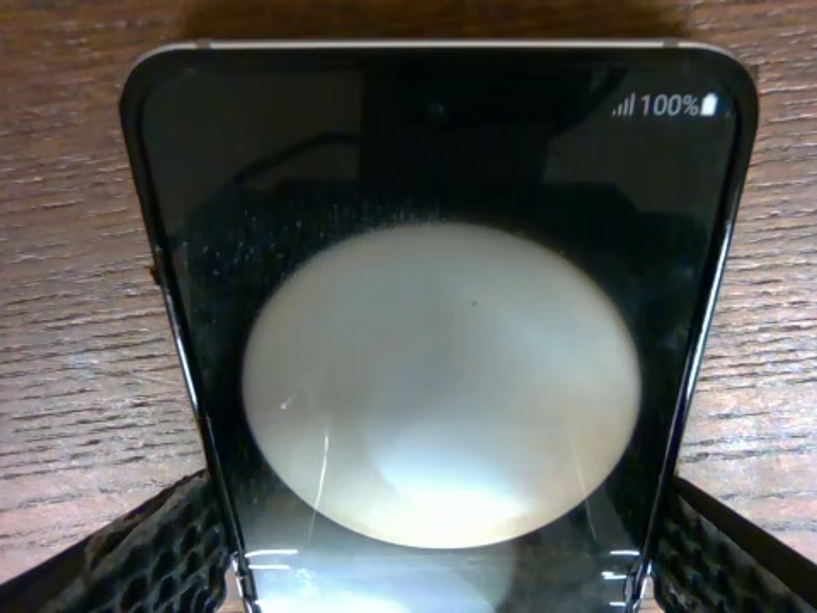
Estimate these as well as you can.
the glossy black slab phone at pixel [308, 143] lateral offset from the jaws: 1.6 centimeters left
Image vertical correction to aim the gripper at the glossy black slab phone: Up
